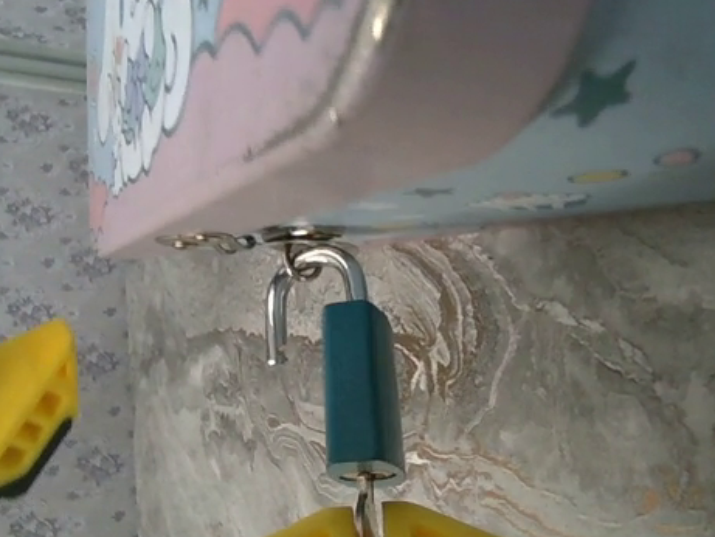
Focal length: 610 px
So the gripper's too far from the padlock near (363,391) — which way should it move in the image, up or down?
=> up
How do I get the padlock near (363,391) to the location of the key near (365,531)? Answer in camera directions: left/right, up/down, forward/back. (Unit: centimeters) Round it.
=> right by 0, down by 2 and back by 0
